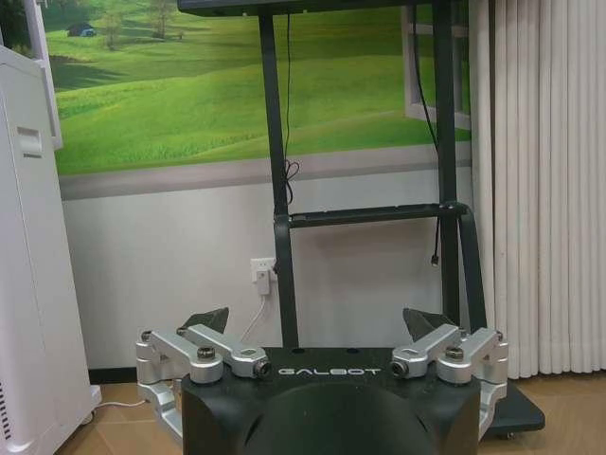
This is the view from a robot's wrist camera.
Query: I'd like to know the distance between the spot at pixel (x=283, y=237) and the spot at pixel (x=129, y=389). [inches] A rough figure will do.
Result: 33 in
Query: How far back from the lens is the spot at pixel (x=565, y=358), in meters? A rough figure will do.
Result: 1.16 m from the camera.
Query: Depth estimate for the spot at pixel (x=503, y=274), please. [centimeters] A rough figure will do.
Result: Looks like 113 cm.
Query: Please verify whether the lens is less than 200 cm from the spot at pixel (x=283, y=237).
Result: Yep
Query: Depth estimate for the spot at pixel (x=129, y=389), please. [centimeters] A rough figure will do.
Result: I'd estimate 131 cm.
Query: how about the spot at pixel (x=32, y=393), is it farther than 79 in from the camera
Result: Nope
